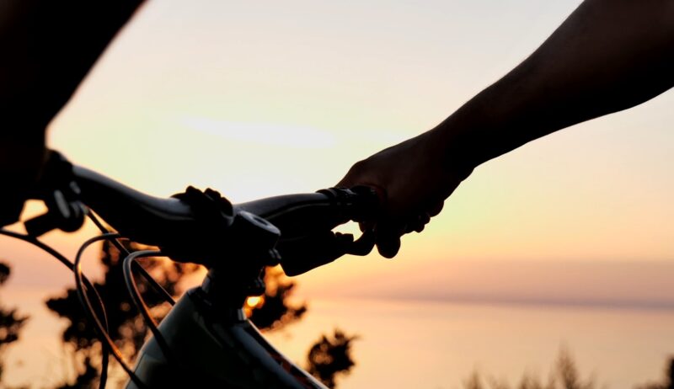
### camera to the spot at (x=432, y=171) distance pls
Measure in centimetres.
Around 152.1 centimetres

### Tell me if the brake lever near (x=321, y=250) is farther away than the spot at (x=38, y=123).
Yes

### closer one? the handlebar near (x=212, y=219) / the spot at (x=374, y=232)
The handlebar near (x=212, y=219)

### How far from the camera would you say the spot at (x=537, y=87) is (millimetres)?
Around 1460 millimetres

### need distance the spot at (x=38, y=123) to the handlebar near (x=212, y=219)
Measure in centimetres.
Around 23.9 centimetres

